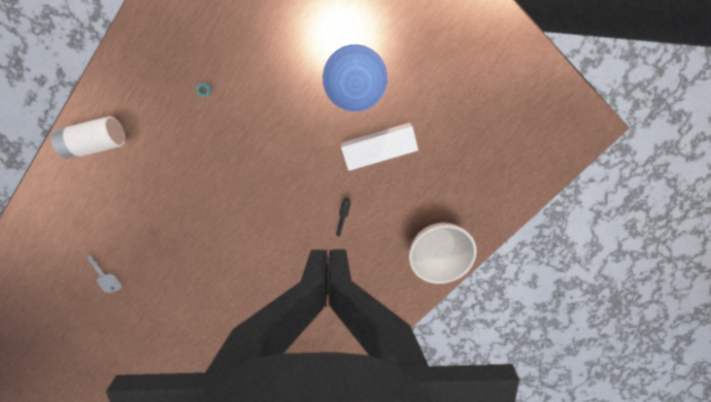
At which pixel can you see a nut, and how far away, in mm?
[208, 89], 459 mm

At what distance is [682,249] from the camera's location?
5.324 ft

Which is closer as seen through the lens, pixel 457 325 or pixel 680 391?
pixel 457 325

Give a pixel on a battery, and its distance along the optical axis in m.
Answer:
(87, 138), 0.449 m

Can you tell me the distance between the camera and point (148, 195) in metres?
0.512

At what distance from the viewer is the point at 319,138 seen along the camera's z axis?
49.3 centimetres

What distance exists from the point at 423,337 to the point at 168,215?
4.694 feet

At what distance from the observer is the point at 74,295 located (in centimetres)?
56.4

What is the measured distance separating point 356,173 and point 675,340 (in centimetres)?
200.0

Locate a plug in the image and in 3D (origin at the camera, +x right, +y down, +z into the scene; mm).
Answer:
(343, 215), at (-15, 17, 521)

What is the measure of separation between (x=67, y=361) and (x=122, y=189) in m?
0.297

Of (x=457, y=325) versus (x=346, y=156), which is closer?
(x=346, y=156)

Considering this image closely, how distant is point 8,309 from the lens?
56.9 cm

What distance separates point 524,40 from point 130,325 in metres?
0.616

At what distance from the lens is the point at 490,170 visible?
518 mm

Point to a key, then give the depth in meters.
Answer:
[105, 279], 0.552 meters

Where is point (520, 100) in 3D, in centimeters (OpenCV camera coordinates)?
(18.8, -11.5, 48.5)

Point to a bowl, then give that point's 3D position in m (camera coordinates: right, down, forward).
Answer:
[442,252], at (0.115, 0.069, 0.558)

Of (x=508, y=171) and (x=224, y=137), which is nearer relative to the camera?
(x=224, y=137)

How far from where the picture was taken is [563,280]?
65.27 inches

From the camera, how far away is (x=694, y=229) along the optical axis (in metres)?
1.590

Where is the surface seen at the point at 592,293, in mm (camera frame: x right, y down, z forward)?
(951, 373, 1691)

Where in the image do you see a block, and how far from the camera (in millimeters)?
(379, 146), 480 millimeters
